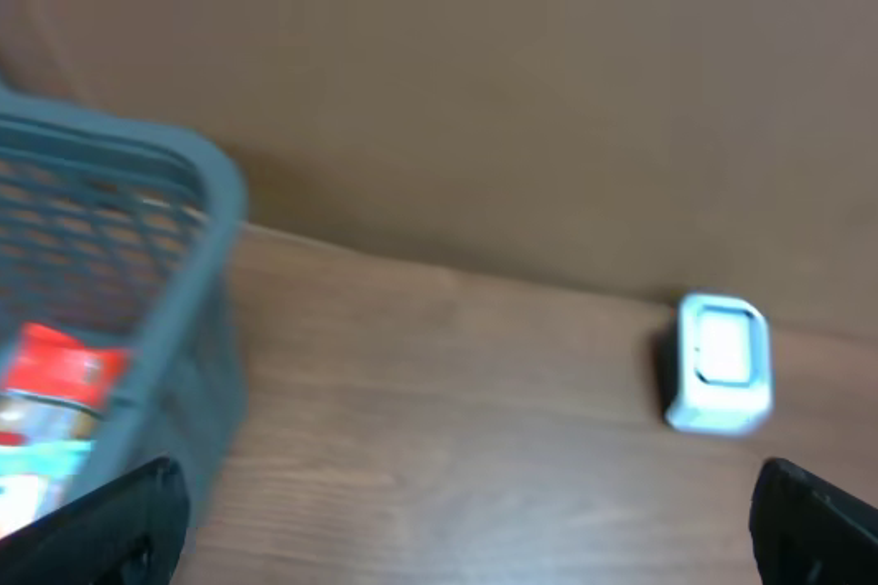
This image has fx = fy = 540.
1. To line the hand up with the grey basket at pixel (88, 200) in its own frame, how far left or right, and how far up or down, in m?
left: 0.252; down: 0.026
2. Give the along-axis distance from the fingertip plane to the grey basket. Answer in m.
0.280
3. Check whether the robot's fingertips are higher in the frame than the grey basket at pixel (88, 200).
no
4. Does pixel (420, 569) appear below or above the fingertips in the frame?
below
